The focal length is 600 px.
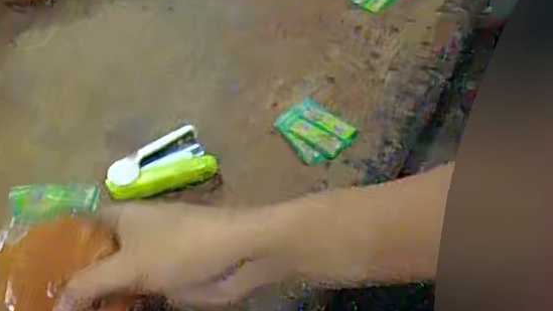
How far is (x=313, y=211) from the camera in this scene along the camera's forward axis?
1.254 ft

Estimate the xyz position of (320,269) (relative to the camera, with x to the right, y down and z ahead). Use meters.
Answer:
(0.028, 0.072, 0.379)

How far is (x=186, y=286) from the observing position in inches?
14.57

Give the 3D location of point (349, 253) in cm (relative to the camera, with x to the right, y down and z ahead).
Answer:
(4.6, 6.2, 38.2)

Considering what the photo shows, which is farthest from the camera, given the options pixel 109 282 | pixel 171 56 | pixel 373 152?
pixel 171 56

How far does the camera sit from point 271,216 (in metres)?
0.38

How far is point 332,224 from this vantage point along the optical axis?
1.256 ft

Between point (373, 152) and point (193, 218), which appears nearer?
point (193, 218)

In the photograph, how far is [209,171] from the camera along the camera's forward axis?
0.49 meters

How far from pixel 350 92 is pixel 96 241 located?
0.27 m

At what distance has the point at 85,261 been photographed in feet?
1.23

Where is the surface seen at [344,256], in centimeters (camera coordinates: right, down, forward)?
(4.4, 6.4, 38.1)

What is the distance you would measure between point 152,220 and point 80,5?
0.37 metres

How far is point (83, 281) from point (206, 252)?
0.251 feet

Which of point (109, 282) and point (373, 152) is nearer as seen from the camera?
point (109, 282)

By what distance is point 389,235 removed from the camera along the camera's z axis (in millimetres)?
384

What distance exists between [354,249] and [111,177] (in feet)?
0.69

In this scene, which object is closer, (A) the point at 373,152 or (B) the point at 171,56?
(A) the point at 373,152

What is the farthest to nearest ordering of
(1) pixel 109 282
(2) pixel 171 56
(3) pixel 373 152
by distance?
(2) pixel 171 56 > (3) pixel 373 152 > (1) pixel 109 282

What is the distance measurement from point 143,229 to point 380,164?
212mm

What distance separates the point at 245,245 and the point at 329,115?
0.623ft

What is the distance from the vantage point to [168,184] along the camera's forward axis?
0.48 meters

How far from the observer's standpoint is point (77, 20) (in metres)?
0.66
